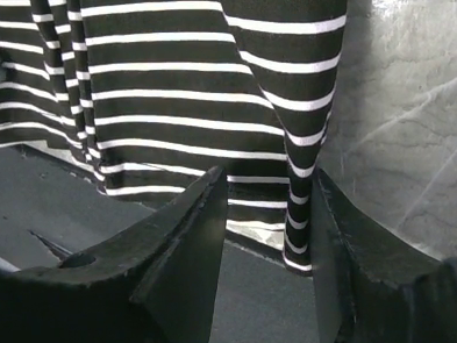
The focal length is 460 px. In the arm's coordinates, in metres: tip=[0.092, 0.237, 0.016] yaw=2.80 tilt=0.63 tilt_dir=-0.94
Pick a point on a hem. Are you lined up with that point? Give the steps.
Hem: pixel (300, 237)
Spot straight below the gripper: (267, 178)
Offset right in the image ≈ 0.012 m
Offset up in the image ≈ -0.019 m
Image right, in the arm's axes = (cos(yaw), sin(yaw)) = (cos(2.80), sin(2.80)) = (-0.942, 0.335)
Image up, in the arm's axes = (-sin(yaw), cos(yaw)) = (-0.335, -0.942)
Move = offset right * image right + offset up * image up = 0.012 * (-0.942, 0.335) + (-0.019) * (-0.335, -0.942) = (-0.005, 0.022) m
Goal = tip + move = (0.092, 0.237) + (-0.005, 0.022) = (0.087, 0.259) m
Distance to move = sqrt((-0.005)^2 + 0.022^2) = 0.023 m
Lined up (within 0.02 m)? 0.023 >= 0.02, so no
